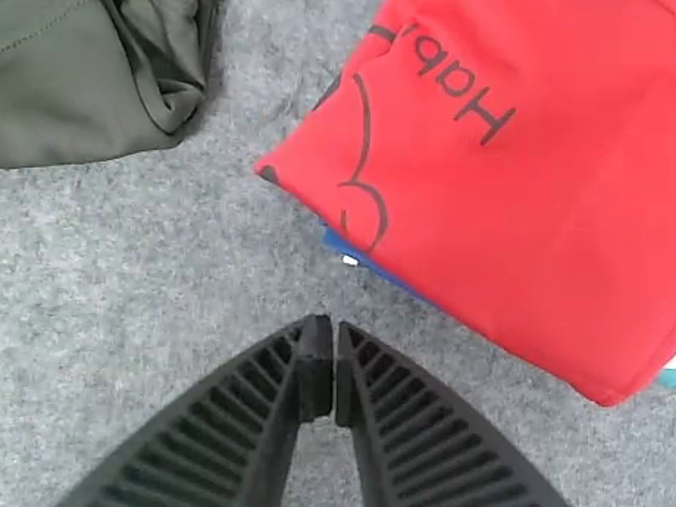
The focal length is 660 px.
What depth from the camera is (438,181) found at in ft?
0.736

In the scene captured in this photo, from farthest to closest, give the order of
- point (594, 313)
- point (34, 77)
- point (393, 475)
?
point (34, 77)
point (594, 313)
point (393, 475)

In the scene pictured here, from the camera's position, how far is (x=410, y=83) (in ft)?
0.784

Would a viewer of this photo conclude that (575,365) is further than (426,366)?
No

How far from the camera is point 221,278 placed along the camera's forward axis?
0.913 ft

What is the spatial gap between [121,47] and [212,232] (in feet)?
0.270

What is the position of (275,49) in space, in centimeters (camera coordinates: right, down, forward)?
(-2.6, -8.6, 27.8)

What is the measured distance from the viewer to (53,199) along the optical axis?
27.2cm

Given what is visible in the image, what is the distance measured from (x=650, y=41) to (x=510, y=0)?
0.164ft

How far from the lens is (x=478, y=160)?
0.229m

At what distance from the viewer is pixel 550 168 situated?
8.70 inches

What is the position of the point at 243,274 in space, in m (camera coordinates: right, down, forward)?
(-0.039, 0.008, 0.279)

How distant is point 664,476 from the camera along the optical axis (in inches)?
11.75

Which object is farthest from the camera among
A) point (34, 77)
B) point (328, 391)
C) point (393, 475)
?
point (34, 77)

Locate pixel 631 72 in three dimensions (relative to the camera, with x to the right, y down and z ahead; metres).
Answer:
(0.101, -0.062, 0.222)

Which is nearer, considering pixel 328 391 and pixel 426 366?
pixel 328 391

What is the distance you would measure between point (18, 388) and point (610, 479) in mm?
254

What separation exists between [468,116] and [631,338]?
94mm

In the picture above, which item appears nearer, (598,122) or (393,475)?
(393,475)

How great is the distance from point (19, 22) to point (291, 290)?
0.152 meters

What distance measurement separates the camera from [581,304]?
0.679 ft

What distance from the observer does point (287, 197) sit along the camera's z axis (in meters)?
0.280

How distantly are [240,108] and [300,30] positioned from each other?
0.042m
